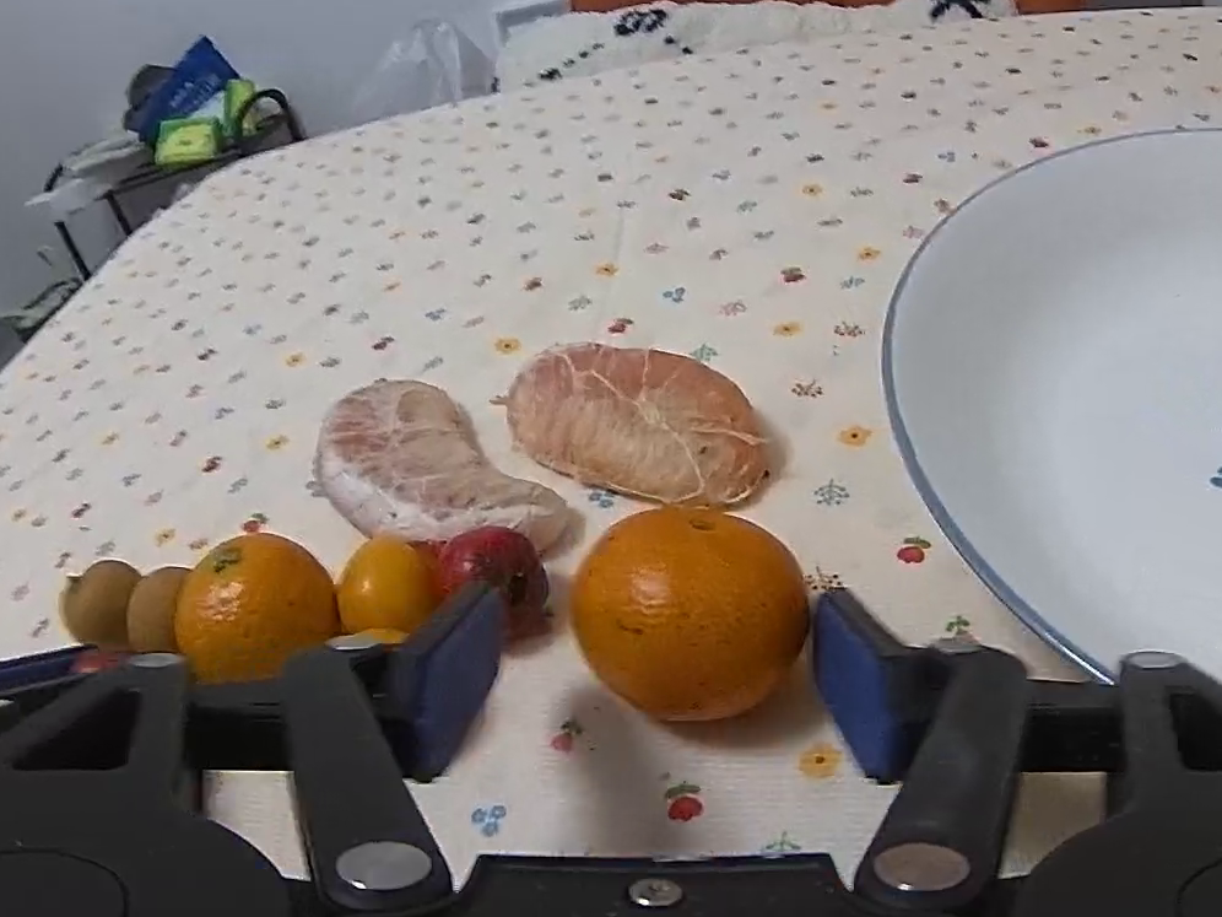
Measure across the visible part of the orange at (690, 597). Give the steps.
Real size ~ 3.8 cm
Endpoints: (690, 508), (690, 719)
Size in the image = 719 - 508 = 211 px
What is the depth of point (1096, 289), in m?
0.217
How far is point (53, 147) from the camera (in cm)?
190.5
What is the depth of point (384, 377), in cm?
28.9
